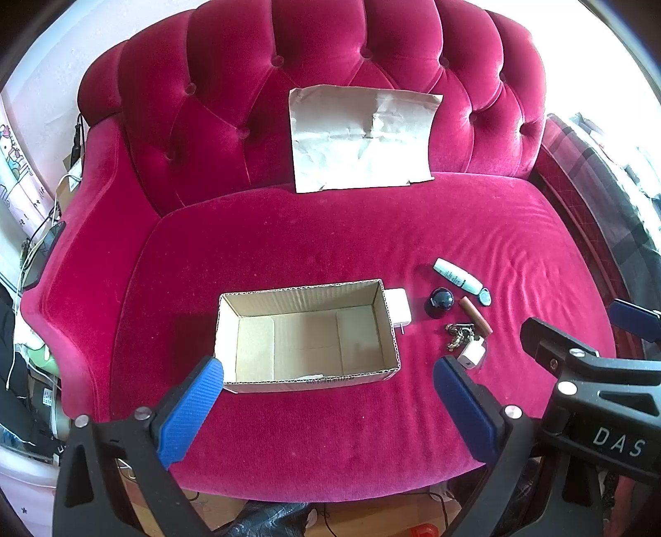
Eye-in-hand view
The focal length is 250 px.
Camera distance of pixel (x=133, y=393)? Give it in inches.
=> 12.0 inches
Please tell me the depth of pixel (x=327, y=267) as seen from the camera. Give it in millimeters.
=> 413 millimeters
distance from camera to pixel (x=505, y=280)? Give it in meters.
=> 0.386 meters
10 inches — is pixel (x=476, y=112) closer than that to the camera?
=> Nope
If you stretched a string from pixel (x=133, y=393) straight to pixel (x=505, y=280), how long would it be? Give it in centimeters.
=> 68.0 centimeters
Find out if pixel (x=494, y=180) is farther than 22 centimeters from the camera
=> Yep
